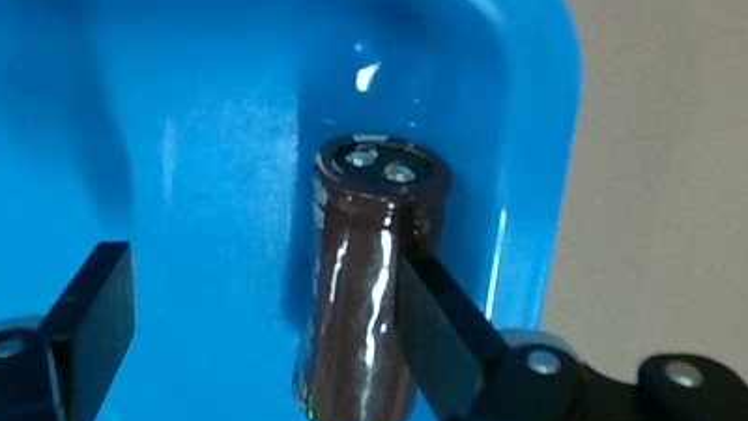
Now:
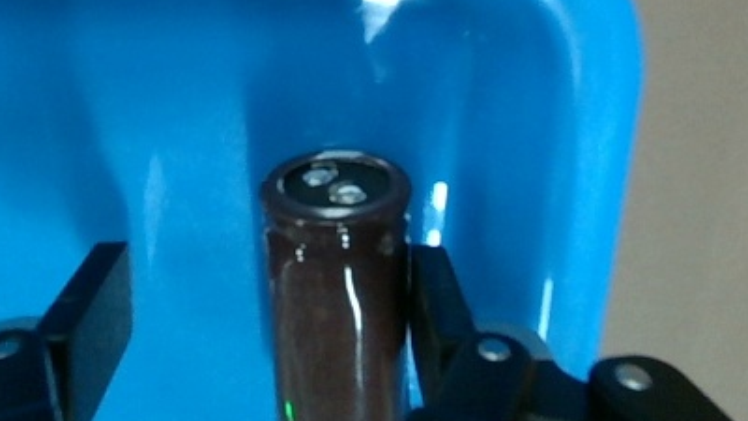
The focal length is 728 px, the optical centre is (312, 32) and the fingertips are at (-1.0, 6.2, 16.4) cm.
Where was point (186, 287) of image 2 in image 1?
[192, 264]
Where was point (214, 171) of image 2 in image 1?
[216, 158]
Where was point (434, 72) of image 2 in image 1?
[404, 77]
